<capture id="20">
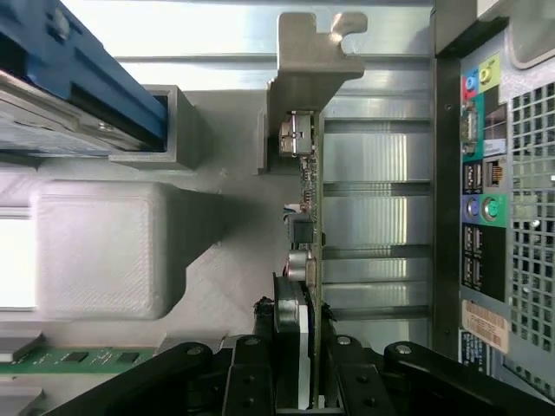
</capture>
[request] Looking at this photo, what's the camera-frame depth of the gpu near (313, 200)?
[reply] Approx. 5 inches
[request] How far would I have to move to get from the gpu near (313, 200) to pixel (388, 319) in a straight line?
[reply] Approx. 5 inches
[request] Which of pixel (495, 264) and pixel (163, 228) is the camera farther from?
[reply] Pixel (495, 264)
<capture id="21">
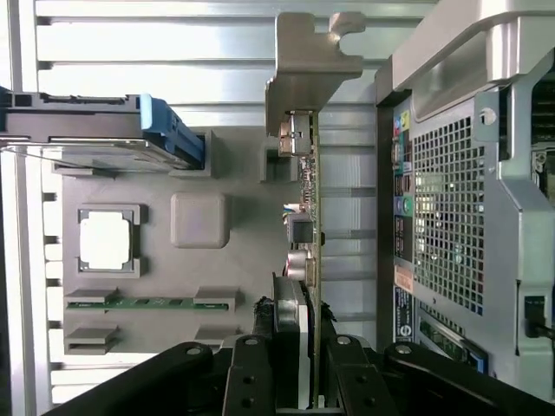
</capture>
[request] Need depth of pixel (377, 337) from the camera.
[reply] Approx. 12 inches
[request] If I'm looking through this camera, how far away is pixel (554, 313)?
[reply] Approx. 6 inches
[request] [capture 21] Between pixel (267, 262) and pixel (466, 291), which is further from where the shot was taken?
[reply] Pixel (267, 262)
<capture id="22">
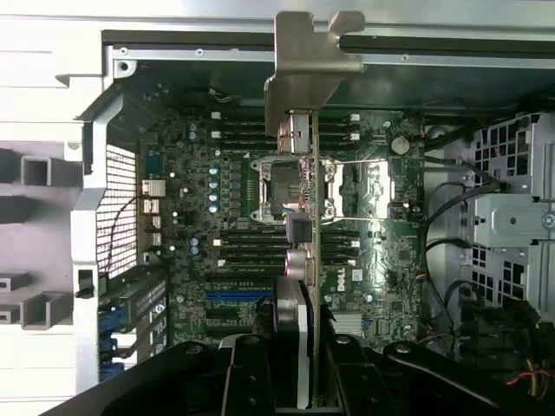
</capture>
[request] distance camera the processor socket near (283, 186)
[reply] Approx. 15 inches
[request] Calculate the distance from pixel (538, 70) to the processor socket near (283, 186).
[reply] Approx. 9 inches
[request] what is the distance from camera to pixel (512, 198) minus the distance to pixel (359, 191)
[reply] Approx. -3 inches
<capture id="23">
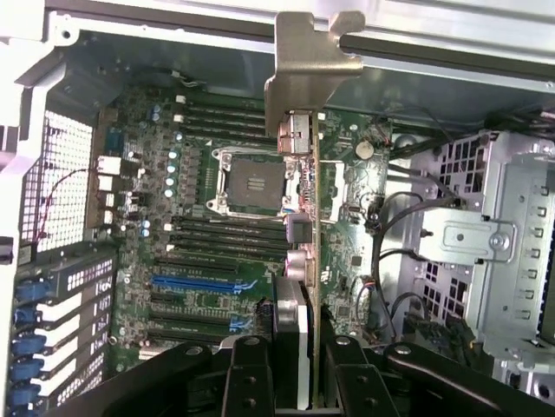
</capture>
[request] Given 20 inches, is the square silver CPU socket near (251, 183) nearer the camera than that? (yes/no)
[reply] Yes
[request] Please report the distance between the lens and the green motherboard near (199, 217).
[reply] Approx. 15 inches
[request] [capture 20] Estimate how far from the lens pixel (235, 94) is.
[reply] Approx. 8 inches
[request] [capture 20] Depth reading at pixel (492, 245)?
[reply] Approx. 7 inches
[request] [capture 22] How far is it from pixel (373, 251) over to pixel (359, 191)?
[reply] Approx. 3 inches
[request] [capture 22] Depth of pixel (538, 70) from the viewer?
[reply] Approx. 9 inches
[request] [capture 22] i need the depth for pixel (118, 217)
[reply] Approx. 11 inches
